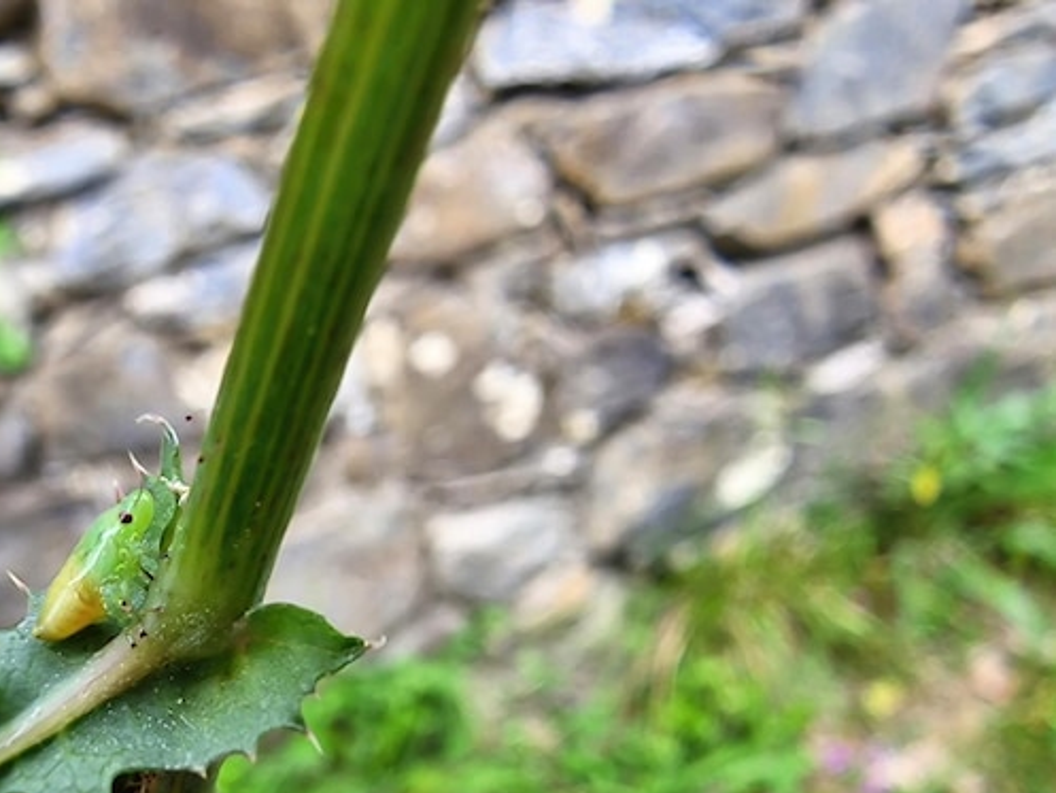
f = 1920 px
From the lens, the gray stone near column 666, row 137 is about 1.772 m away.
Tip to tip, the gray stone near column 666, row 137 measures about 0.210 m.
